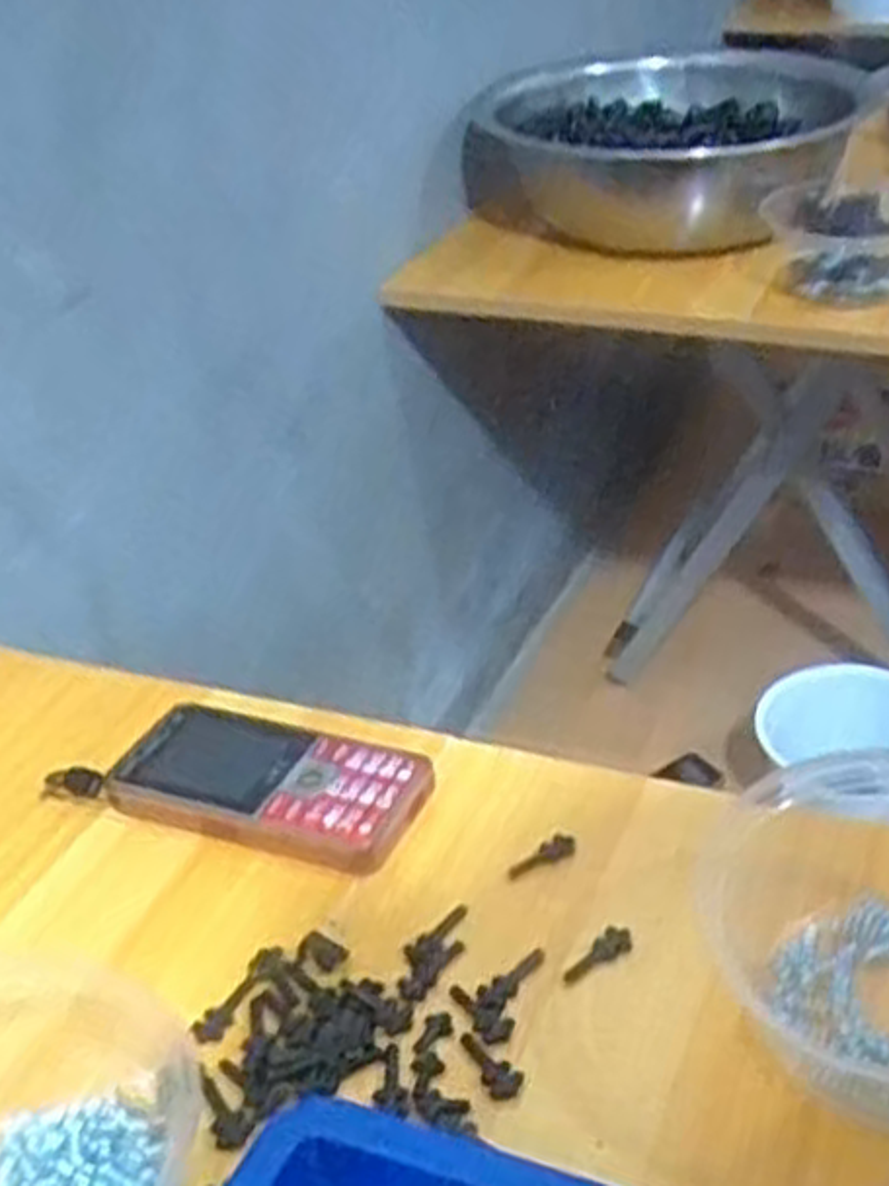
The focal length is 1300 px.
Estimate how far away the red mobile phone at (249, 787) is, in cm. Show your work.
Edge pixels: (124, 752), (412, 818)
Actual size parallel to the image plane ≈ 12.2 cm
Apparent size = √((412 − 124)² + (818 − 752)²) = 295 px
Depth = focal length × actual size ÷ apparent size = 1300 × 12.2 ÷ 295 = 53.8 cm
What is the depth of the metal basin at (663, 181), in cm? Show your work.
Edge pixels: (461, 150), (845, 150)
Actual size parallel to the image plane ≈ 32.7 cm
Apparent size = 845 − 461 = 384 px
Depth = focal length × actual size ÷ apparent size = 1300 × 32.7 ÷ 384 = 110.7 cm
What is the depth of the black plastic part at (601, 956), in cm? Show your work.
Edge pixels: (562, 977), (632, 932)
Actual size parallel to the image plane ≈ 3.0 cm
Apparent size = √((632 − 562)² + (977 − 932)²) = 83 px
Depth = focal length × actual size ÷ apparent size = 1300 × 3.0 ÷ 83 = 47.0 cm
